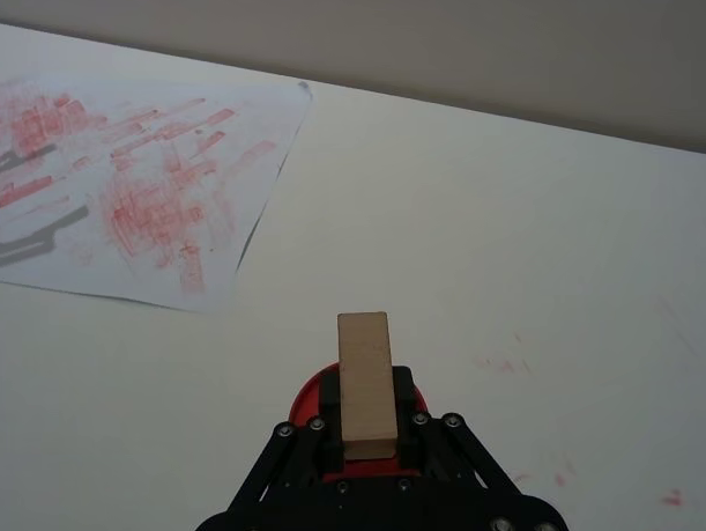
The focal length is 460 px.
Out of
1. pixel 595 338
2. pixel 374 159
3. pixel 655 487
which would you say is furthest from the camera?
pixel 374 159

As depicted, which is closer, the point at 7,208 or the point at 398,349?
the point at 398,349

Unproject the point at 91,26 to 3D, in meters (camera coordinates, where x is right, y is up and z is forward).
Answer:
(-0.239, 0.219, 0.413)

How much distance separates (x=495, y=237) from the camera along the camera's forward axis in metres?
0.26

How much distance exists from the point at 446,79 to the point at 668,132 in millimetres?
145

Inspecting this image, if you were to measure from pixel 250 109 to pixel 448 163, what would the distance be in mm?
158

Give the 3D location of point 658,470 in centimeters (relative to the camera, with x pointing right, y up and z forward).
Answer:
(13.1, -8.8, 19.4)

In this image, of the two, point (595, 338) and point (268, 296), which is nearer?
point (595, 338)

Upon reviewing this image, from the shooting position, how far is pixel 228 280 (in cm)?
27.0

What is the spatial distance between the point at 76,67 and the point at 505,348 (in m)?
0.41

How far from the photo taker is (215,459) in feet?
0.71

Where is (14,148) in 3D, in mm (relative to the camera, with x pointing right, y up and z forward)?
(-262, 91, 350)

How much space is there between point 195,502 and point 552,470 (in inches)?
6.37

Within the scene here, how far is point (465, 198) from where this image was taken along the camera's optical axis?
0.899 ft

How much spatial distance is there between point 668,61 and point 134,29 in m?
0.41

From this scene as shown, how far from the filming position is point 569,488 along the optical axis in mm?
194

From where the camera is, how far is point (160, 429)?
228 millimetres

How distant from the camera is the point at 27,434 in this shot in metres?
0.23

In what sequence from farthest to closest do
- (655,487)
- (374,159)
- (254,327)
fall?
1. (374,159)
2. (254,327)
3. (655,487)

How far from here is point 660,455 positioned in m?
0.20

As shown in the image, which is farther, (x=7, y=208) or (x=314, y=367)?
(x=7, y=208)

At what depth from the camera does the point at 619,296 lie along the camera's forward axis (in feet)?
0.76

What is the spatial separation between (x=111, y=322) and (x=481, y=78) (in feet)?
0.93
